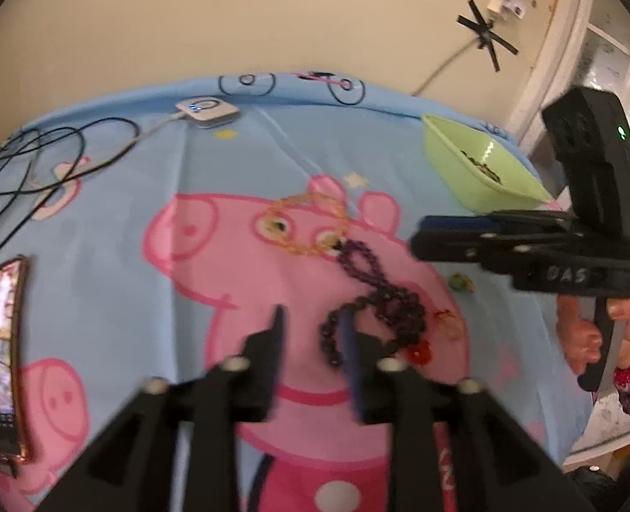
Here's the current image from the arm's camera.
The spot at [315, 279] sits 0.175 m from the camera.
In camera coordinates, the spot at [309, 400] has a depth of 0.127 m.
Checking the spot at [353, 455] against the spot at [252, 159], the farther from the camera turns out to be the spot at [252, 159].
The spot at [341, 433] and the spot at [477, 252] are 0.121 m apart.
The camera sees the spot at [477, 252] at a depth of 0.123 m.
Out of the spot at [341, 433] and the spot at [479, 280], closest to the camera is the spot at [341, 433].
